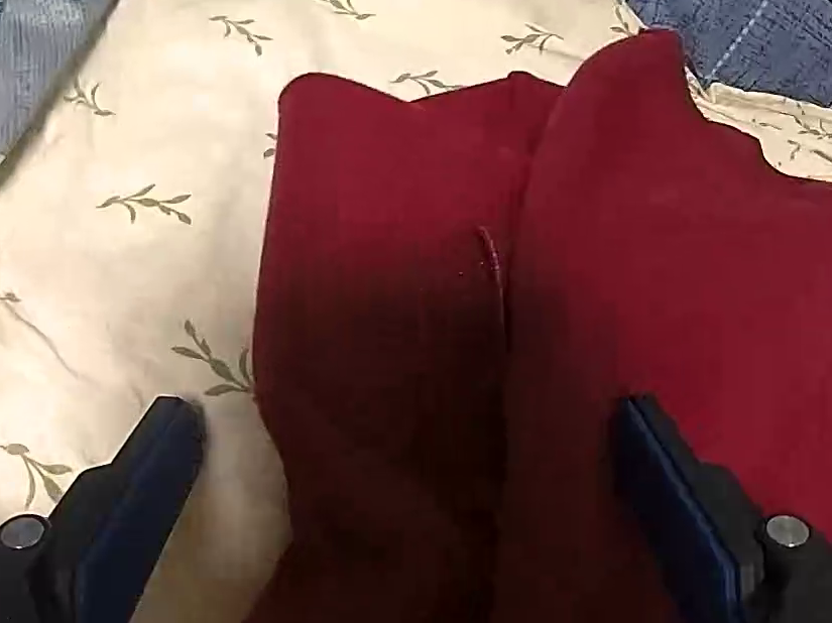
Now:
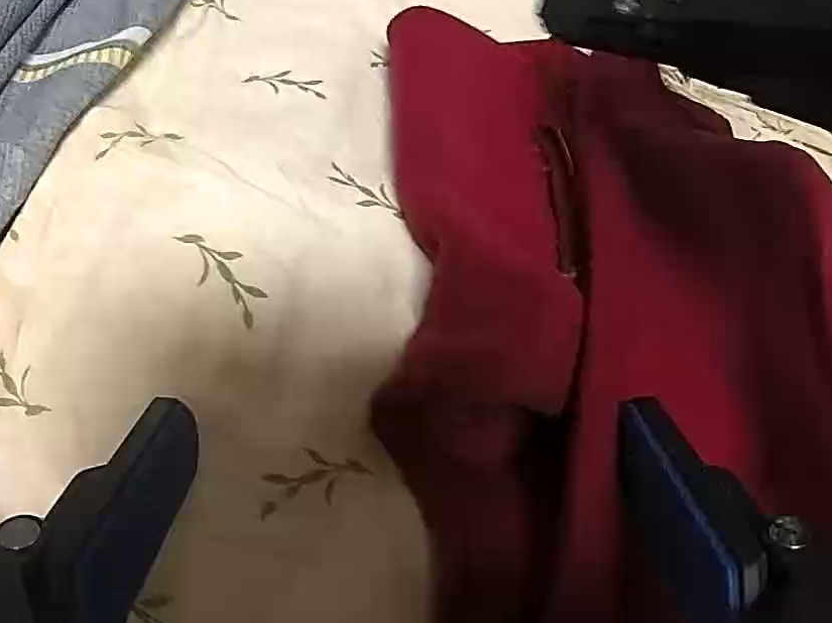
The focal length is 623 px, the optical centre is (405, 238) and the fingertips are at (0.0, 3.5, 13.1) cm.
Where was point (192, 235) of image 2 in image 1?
[17, 444]
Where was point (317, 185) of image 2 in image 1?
[159, 362]
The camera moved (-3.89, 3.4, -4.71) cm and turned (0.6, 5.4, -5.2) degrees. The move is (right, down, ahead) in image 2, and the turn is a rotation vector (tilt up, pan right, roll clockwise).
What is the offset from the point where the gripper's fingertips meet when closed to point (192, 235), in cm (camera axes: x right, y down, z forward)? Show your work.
In image 1: (17, 444)
Lens distortion: too large to triangulate
Depth ≈ 14.0 cm
Right of the camera ≈ -5.0 cm
Down from the camera ≈ -0.1 cm
Offset = (right, down, depth) - fingertips = (-5.0, -0.1, 14.0) - (0.0, 3.5, 13.1) = (-5.0, -3.6, 0.9) cm
Between the fingers? no
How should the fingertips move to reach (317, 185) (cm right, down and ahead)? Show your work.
In image 1: (159, 362)
Lens distortion: significant, but it mostly cancels in the depth
With the camera's turn undone = (159, 362) rotated by (-0.6, -5.4, 5.2) degrees = (77, 348)
Parallax in x = 77 - 317 = -240 px
Pixels from centre = 77 - 405 = -328 px
Depth = (focal length * move right - pixels from centre * move ahead) / parallax = (623 * (-3.89) - (-328) * (-4.71)) / (-240) = (-2423.47 - 1544.88) / (-240) = -3968.35 / (-240) = 16.5 cm
Right of the camera = (x - centre x) * depth / focal length = (317 - 405) * 16.5 / 623 = -2.3 cm
Down from the camera = (y - centre y) * depth / focal length = (185 - 238) * 16.5 / 623 = -1.4 cm
Offset = (right, down, depth) - fingertips = (-2.3, -1.4, 16.5) - (0.0, 3.5, 13.1) = (-2.3, -4.9, 3.4) cm
Between the fingers? no
